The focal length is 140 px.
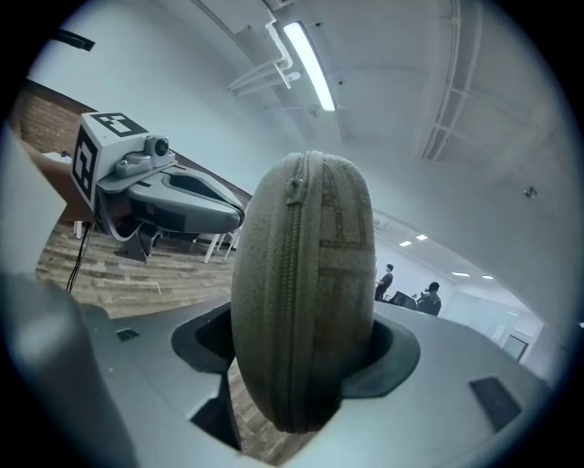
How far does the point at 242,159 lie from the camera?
2.62 m

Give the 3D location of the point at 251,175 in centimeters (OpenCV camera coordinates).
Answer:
(-89.4, -120.7, 294.9)

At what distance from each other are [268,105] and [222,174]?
169.2 cm

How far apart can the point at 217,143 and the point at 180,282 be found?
2.37 m

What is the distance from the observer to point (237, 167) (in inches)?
104.13

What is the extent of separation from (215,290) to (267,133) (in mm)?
3222

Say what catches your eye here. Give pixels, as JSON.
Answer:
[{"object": "case", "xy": [307, 292]}]

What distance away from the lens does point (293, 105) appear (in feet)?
6.49

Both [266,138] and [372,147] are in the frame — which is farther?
[266,138]

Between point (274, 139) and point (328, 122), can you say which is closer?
point (328, 122)

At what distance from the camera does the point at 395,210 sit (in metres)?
2.00

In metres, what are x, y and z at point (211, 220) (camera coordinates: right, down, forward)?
(-0.076, -0.008, 0.121)

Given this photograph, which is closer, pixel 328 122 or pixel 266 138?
pixel 328 122

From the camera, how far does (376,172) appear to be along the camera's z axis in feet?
7.27

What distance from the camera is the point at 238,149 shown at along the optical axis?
2459mm

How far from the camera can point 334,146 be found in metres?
2.67

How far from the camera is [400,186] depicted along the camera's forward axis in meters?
1.99

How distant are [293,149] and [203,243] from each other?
3.16 m
